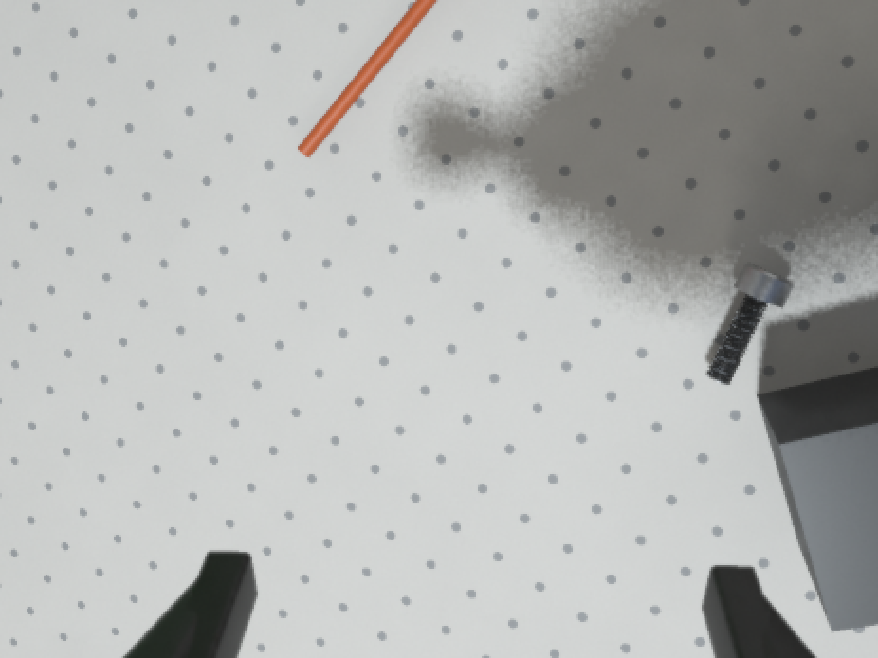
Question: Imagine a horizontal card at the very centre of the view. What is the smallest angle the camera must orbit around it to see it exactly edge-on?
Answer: 72°

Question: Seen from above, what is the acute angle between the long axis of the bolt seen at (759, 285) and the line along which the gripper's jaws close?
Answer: 69°

